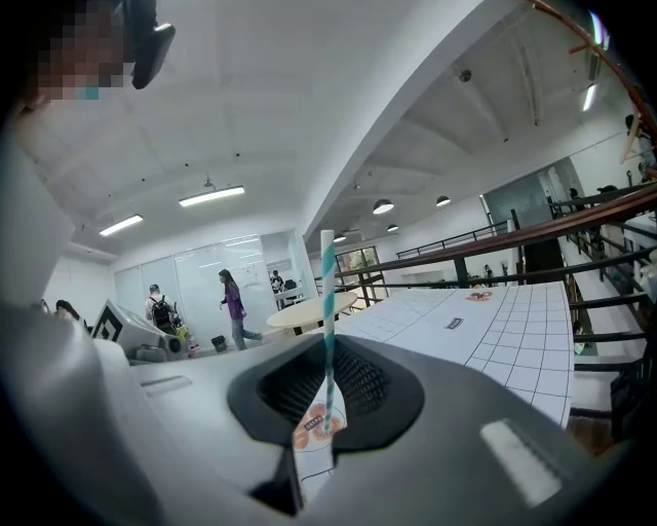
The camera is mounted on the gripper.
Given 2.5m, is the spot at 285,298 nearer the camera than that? no
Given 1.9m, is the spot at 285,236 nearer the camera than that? no
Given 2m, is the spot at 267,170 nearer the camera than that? no
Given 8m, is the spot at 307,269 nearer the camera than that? yes
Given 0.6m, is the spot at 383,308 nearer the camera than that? no
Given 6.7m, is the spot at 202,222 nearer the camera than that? yes
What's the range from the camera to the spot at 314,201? Close to 2.70m.
